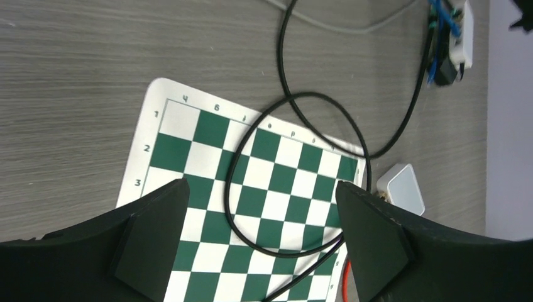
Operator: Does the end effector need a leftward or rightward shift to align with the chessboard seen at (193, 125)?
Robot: left
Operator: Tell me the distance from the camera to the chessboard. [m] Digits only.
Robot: 0.306
